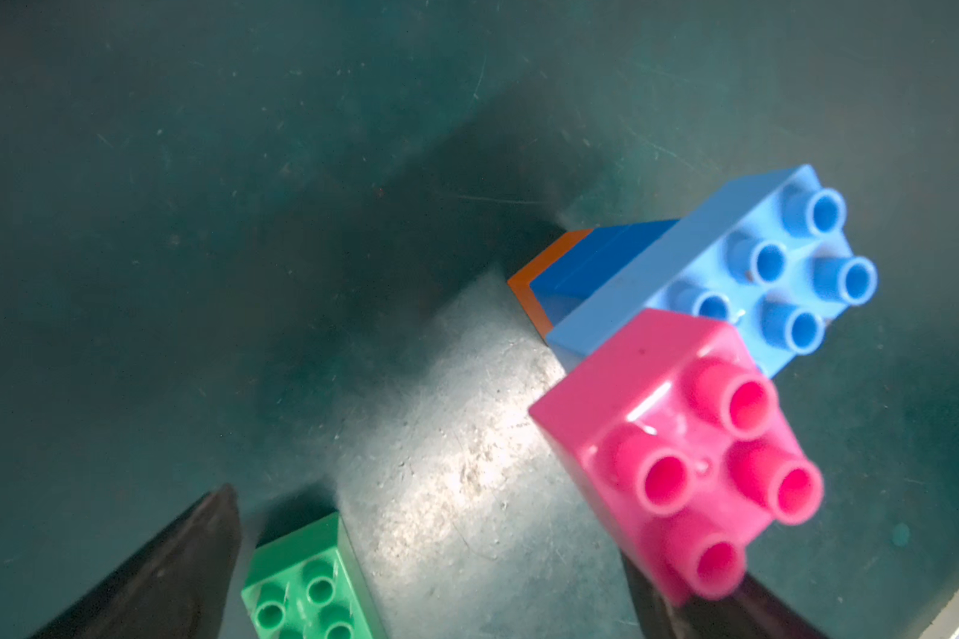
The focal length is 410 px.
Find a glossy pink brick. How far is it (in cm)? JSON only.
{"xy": [662, 422], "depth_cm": 6.1}
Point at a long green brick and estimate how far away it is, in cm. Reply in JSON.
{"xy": [307, 595], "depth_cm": 12.4}
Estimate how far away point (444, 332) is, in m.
0.149
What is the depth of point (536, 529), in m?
0.162
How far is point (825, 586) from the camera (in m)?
0.195
